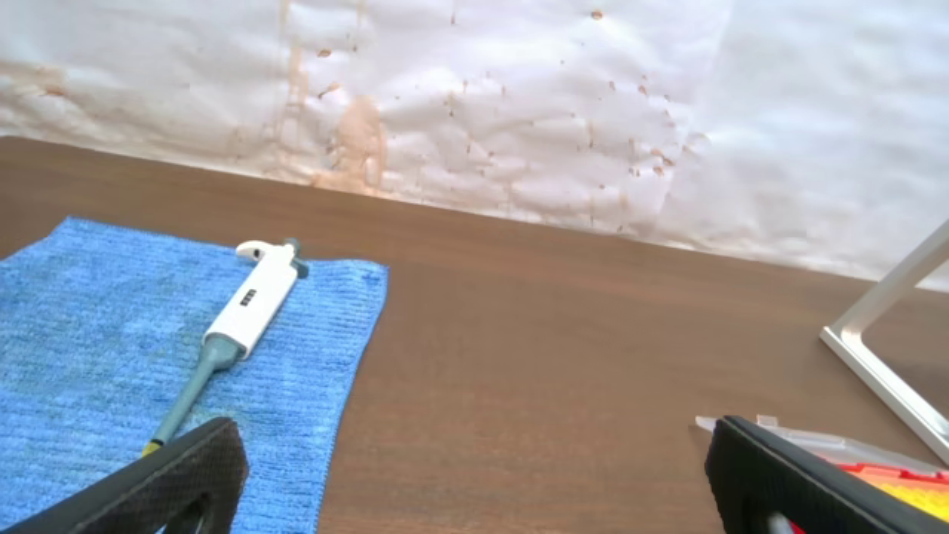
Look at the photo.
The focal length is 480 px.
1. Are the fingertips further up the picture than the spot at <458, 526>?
Yes.
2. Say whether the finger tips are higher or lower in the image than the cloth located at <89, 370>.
In the image, the finger tips appear lower than the cloth located at <89, 370>.
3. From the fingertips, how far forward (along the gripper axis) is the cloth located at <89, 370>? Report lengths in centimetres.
15.1 cm in the pointing direction.
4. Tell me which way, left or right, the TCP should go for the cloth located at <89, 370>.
Left, no doubt.
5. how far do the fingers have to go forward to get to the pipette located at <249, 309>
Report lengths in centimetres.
21.0 cm.
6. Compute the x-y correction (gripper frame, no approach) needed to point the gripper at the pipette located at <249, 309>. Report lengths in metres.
Move 0.166 m left and 0.103 m down.
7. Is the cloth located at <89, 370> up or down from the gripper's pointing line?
Move down.
